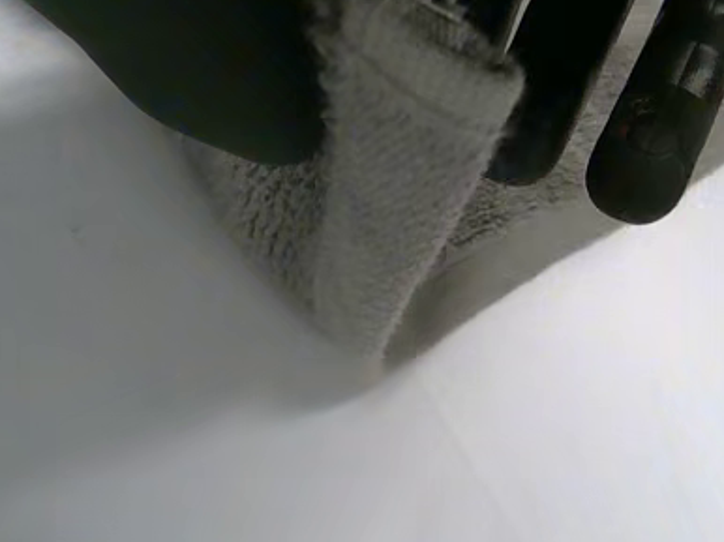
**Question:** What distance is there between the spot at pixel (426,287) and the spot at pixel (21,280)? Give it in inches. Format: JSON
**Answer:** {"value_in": 3.8}

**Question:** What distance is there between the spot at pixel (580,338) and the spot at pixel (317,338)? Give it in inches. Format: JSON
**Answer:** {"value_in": 3.7}

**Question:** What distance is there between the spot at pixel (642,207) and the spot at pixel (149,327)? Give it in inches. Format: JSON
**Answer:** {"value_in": 3.7}

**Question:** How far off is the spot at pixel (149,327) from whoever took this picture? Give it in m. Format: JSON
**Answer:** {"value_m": 0.149}

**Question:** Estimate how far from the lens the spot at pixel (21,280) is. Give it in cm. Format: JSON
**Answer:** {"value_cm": 13.9}

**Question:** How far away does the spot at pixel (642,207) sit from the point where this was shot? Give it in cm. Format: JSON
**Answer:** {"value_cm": 11.1}

